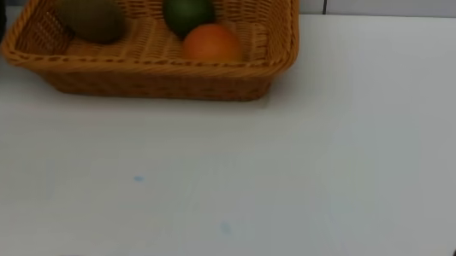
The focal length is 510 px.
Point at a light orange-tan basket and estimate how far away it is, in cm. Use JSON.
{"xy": [153, 68], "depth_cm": 48.9}
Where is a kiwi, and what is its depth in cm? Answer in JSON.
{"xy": [89, 14], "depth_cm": 57.6}
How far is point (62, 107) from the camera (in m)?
0.554
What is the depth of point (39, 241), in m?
0.438
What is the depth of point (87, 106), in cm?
55.5
